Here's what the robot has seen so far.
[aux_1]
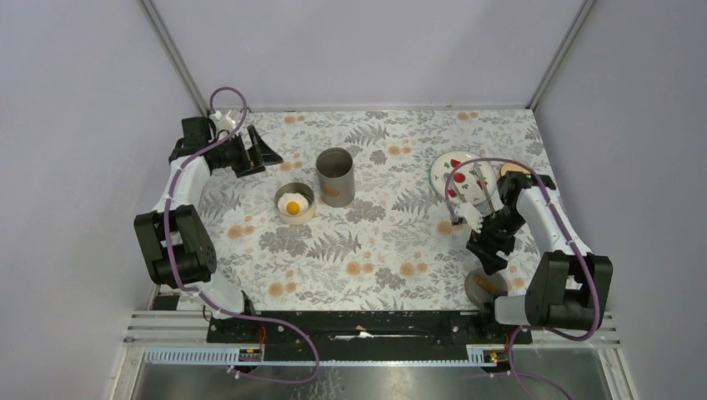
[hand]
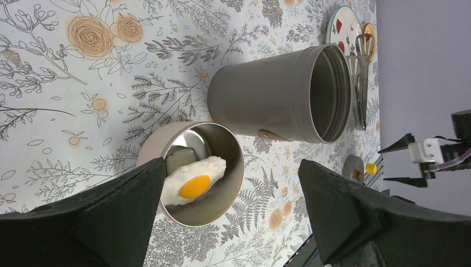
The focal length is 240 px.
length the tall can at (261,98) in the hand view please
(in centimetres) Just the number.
18.4
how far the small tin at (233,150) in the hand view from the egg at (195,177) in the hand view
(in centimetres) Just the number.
6.2
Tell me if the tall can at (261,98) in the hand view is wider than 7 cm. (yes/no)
yes
